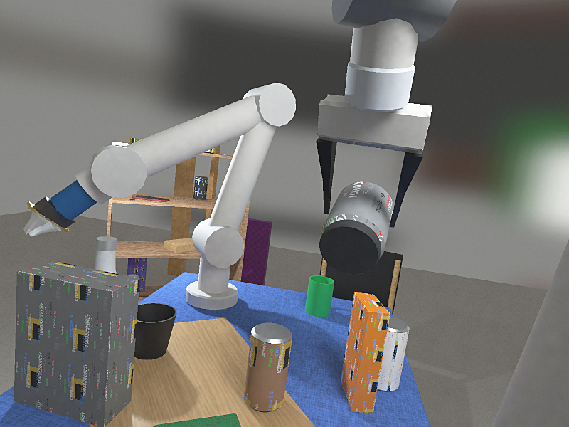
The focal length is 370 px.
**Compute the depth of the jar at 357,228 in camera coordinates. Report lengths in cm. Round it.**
It's roughly 44 centimeters from the lens.

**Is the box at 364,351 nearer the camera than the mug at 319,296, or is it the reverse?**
The box is closer.

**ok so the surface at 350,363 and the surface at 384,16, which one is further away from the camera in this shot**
The surface at 350,363, by depth.

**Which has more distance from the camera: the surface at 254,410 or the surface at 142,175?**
It would be the surface at 142,175.

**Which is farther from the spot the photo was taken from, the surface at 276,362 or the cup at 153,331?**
the cup at 153,331

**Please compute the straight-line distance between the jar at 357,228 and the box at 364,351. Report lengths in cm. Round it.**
approx 26 centimeters

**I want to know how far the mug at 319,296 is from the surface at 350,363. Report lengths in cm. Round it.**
They're about 32 centimeters apart.

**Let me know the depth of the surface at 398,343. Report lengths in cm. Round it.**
About 66 centimeters from the camera.

